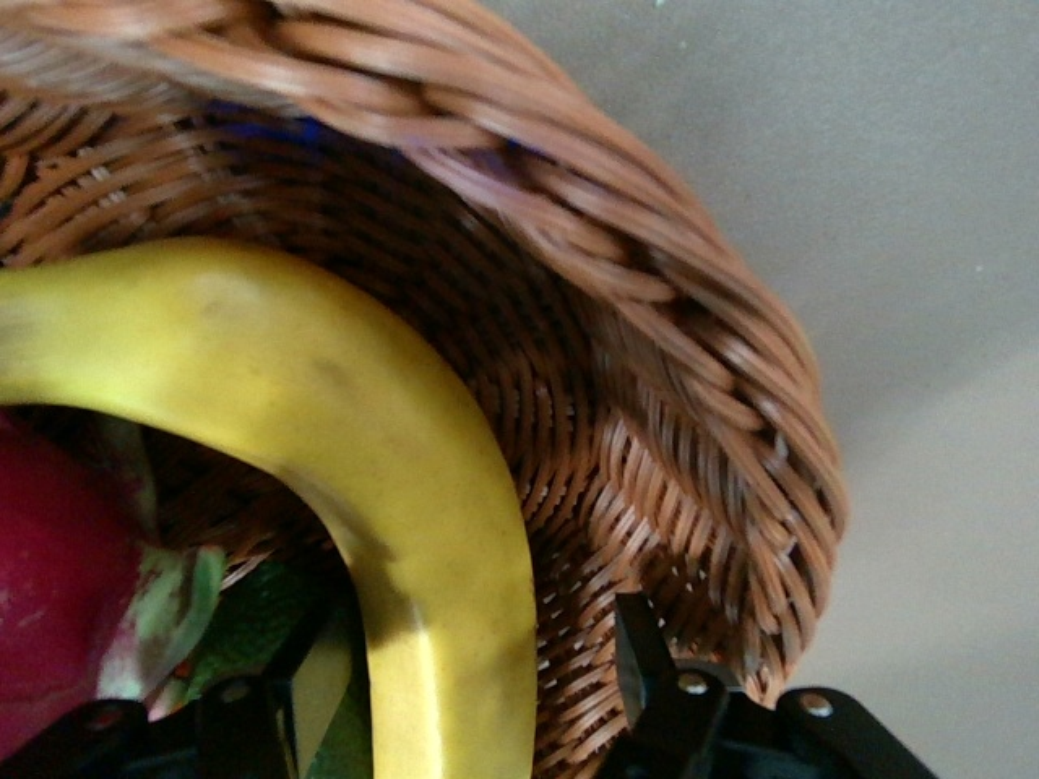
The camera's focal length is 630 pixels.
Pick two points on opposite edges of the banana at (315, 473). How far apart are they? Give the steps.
Actual span ≈ 12.9 cm
Edge pixels: (96, 255), (534, 692)
Span in the image = √((534 − 96)² + (692 − 255)²) = 619 px
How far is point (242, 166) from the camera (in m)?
0.127
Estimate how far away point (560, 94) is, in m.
0.068
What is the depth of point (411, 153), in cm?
6.8
